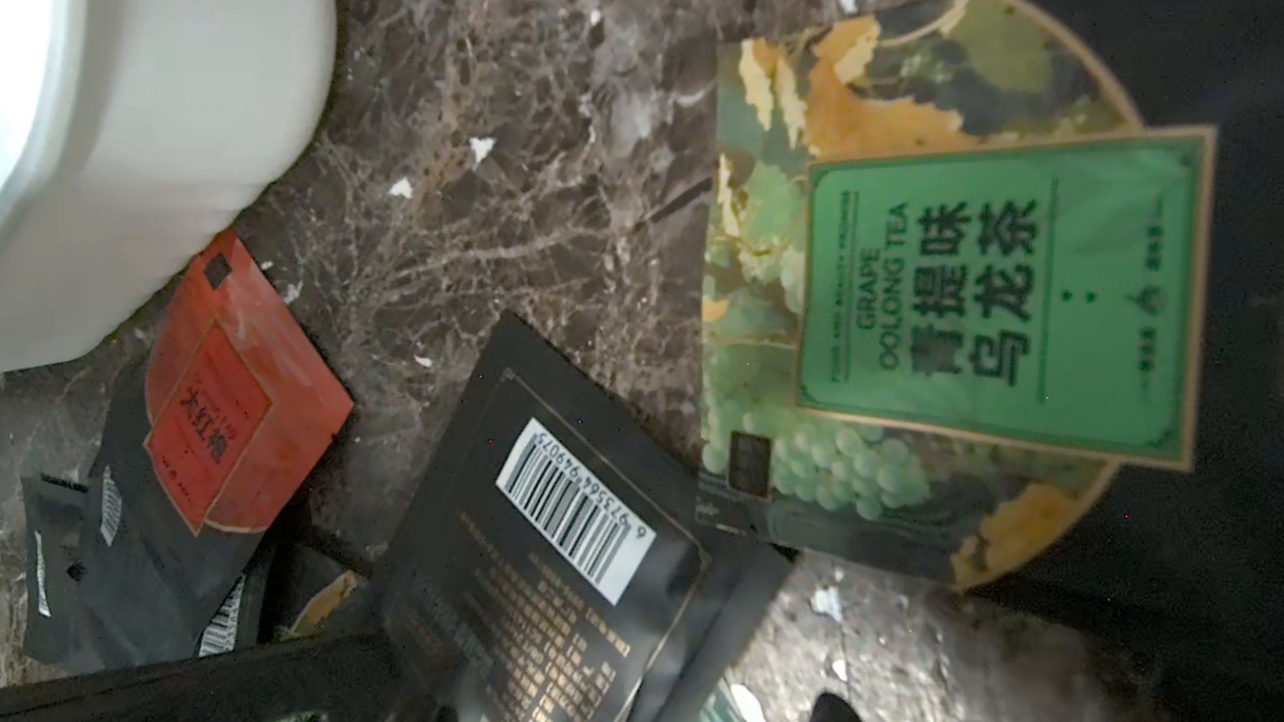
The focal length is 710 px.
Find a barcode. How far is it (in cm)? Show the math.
Position in the image: (601, 538)
Edge pixels: (510, 451), (635, 571)
Apparent span = sqrt((635 - 510)**2 + (571 - 451)**2) = 173 px
Real span ~ 3.7 cm
Distance = focal length * real span / apparent span = 710 * 3.7 / 173 = 15.2 cm
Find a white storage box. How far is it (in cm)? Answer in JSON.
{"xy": [68, 33], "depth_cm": 12.6}
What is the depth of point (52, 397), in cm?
32.1
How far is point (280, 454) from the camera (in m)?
0.198
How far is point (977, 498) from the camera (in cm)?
9.9
